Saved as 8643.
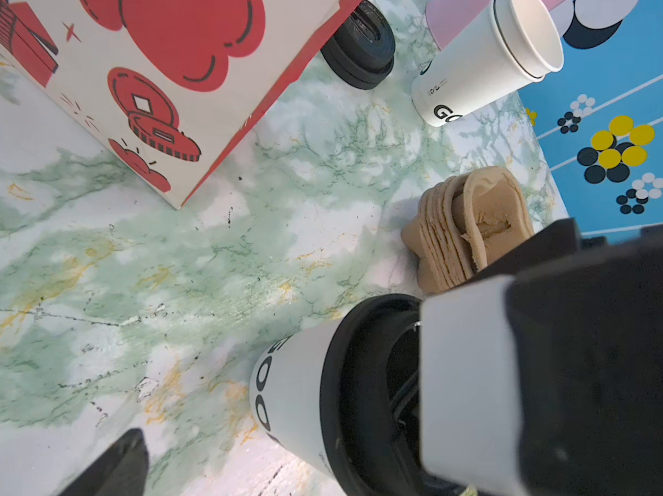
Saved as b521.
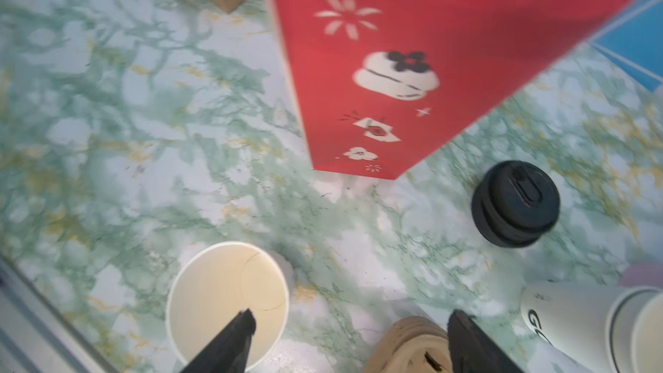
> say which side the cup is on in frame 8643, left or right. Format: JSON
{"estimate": "right"}
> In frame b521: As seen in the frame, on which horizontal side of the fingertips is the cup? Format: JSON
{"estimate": "right"}
